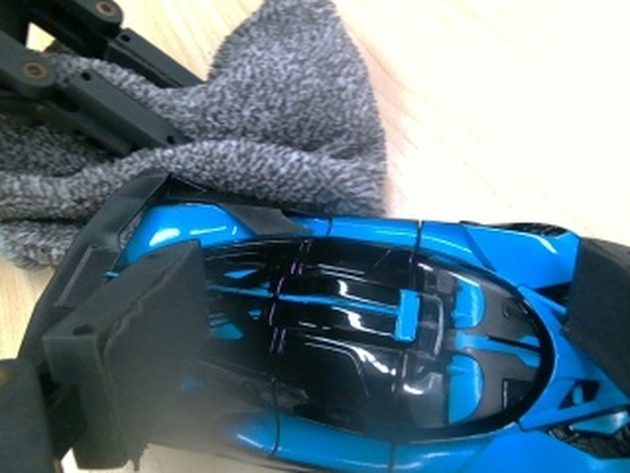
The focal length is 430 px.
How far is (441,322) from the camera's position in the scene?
0.092 m

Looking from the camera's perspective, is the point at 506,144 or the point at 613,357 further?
the point at 506,144

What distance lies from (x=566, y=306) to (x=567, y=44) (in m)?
0.135

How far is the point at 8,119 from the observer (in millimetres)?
127

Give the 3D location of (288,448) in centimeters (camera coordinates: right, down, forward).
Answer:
(-0.5, 4.4, 9.0)

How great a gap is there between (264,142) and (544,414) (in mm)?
103

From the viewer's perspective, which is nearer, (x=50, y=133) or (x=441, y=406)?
(x=441, y=406)

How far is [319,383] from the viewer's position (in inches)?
3.54

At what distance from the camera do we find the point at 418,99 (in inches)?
6.70

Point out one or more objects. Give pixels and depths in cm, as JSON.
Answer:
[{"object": "blue toy car", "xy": [357, 336], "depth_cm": 9.1}]

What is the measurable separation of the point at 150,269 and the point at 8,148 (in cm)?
8.8

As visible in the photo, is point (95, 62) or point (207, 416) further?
point (95, 62)

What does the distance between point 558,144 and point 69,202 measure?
0.524 feet

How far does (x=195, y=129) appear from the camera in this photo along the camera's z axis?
131 mm

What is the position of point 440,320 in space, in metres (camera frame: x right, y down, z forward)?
(0.028, 0.018, 0.092)

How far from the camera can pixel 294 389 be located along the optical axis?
3.57 inches

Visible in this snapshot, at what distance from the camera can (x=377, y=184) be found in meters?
0.136

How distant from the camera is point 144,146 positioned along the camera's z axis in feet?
0.418
